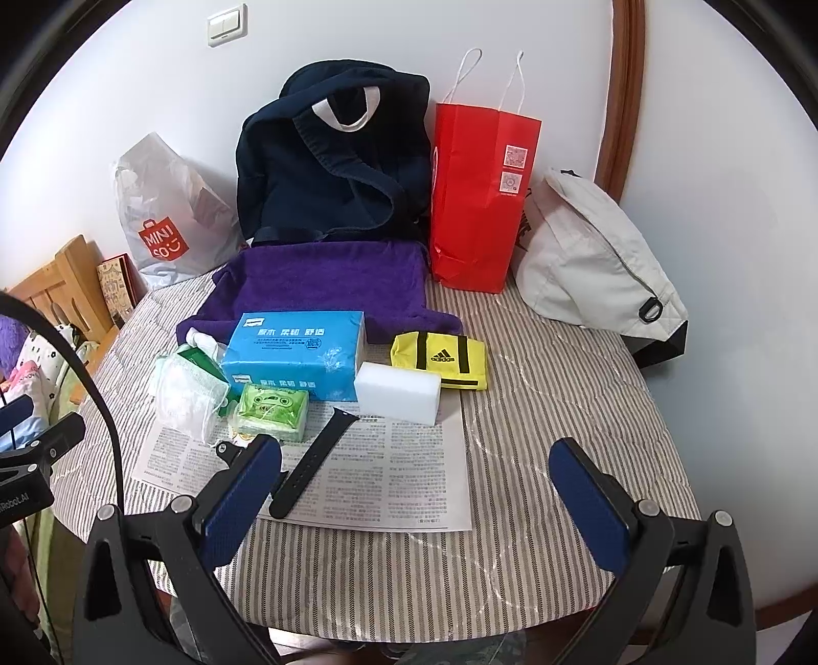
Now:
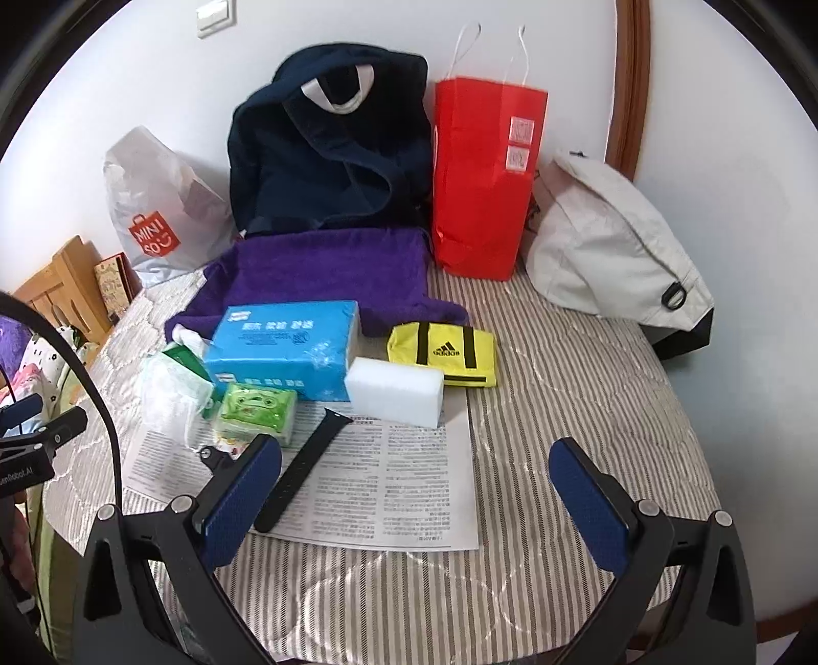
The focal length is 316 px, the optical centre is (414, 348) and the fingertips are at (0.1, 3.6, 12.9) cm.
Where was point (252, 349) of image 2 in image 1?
[267, 353]
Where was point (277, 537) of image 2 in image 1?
[291, 522]
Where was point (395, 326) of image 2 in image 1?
[397, 334]
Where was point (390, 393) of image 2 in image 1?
[394, 394]
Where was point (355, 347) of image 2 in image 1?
[361, 353]
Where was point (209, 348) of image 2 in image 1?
[225, 351]
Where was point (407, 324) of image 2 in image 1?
[408, 332]
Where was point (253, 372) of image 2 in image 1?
[268, 374]
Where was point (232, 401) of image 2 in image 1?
[249, 400]
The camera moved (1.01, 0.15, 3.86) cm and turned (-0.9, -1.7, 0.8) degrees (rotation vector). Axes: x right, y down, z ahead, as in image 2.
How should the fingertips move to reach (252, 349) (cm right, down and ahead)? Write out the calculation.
Same point in image 1: (267, 353)
Lens distortion: too large to triangulate
Estimated depth ≈ 27.3 cm
Right of the camera ≈ -15.5 cm
Down from the camera ≈ 0.1 cm
From the fingertips = (right, down, depth) - fingertips = (-15.5, 0.1, 27.3) - (0.1, 3.6, 12.9) = (-15.6, -3.5, 14.4) cm
Would the fingertips close on that exact spot? no
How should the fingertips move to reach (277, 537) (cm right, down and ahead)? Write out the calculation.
Same point in image 1: (291, 522)
Lens distortion: too large to triangulate
Estimated depth ≈ 20.7 cm
Right of the camera ≈ -11.3 cm
Down from the camera ≈ 15.5 cm
From the fingertips = (right, down, depth) - fingertips = (-11.3, 15.5, 20.7) - (0.1, 3.6, 12.9) = (-11.4, 11.9, 7.8) cm
Would the fingertips close on that exact spot? no
